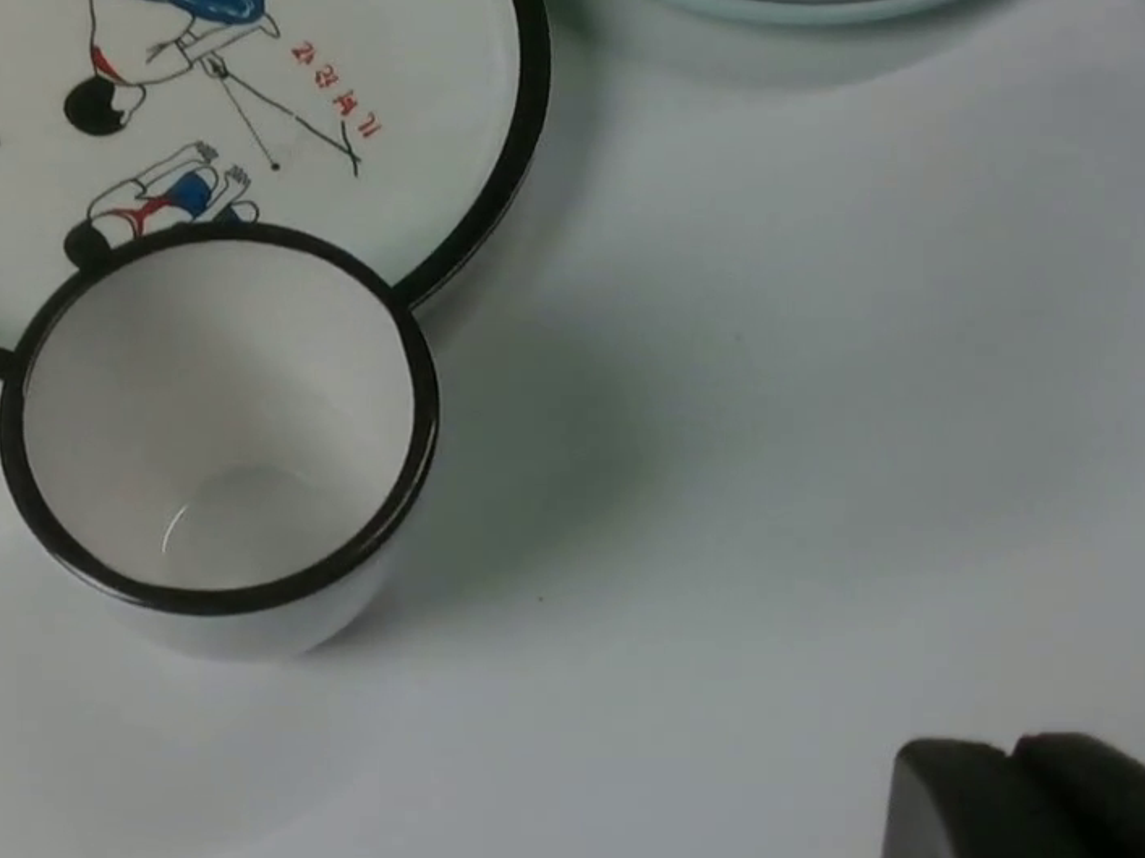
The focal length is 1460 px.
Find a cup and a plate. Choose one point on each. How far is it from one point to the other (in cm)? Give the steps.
Cup: at (217, 400), depth ~ 30.5 cm
Plate: at (88, 60), depth ~ 37.3 cm
Gap in the image plane ~ 10.0 cm
Depth gap = 37.3 - 30.5 = 6.8 cm
Straight-line distance = sqrt(gap in the image plane**2 + depth gap**2) = sqrt(10.0**2 + 6.8**2) = 12.1 cm
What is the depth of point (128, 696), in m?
0.313
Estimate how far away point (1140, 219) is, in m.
0.373
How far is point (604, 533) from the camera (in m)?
0.333
